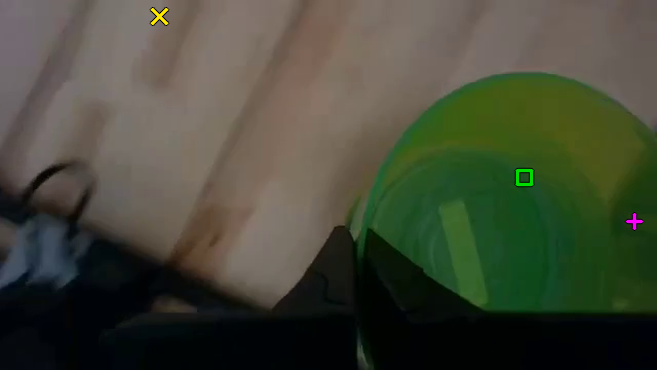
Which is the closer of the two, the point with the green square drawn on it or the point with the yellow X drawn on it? point with the green square drawn on it
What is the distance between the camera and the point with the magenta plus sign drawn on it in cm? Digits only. 12.8
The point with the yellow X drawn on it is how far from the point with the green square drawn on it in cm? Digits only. 28.2
